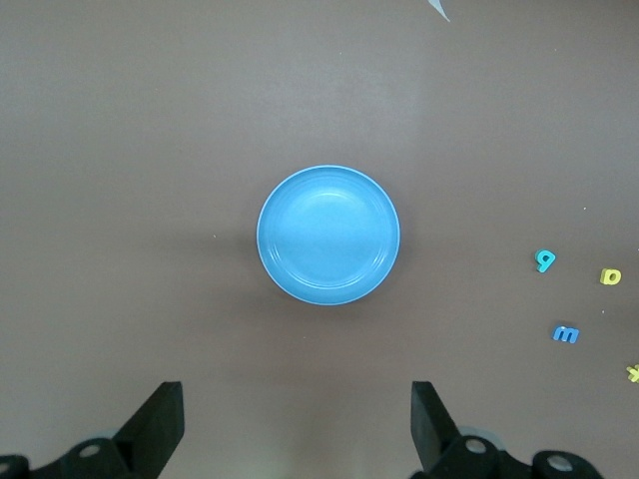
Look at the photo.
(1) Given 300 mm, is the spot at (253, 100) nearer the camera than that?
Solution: No.
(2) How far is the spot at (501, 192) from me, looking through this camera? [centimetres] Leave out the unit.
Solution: 55.3
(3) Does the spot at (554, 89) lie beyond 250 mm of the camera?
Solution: Yes.
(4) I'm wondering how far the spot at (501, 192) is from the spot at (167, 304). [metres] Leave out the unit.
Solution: 0.517
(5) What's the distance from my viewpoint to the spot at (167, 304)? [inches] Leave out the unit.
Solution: 22.7
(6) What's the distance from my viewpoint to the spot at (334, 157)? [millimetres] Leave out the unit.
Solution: 538
